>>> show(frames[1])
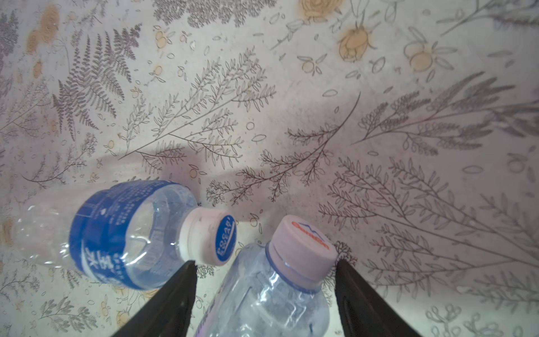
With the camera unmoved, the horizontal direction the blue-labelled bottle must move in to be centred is right.
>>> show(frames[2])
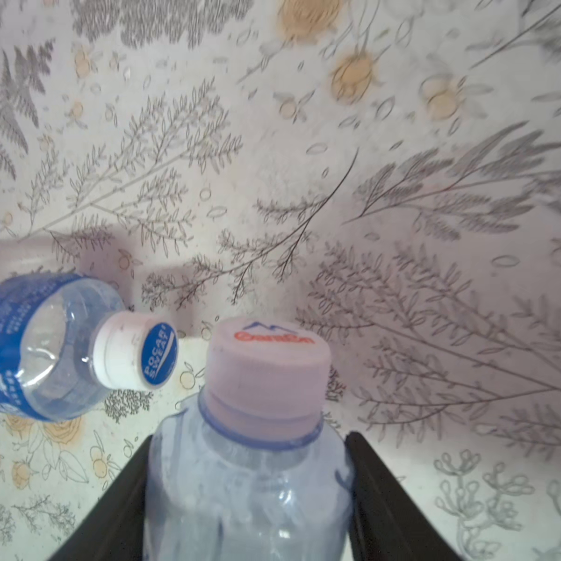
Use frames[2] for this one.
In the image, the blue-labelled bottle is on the left.
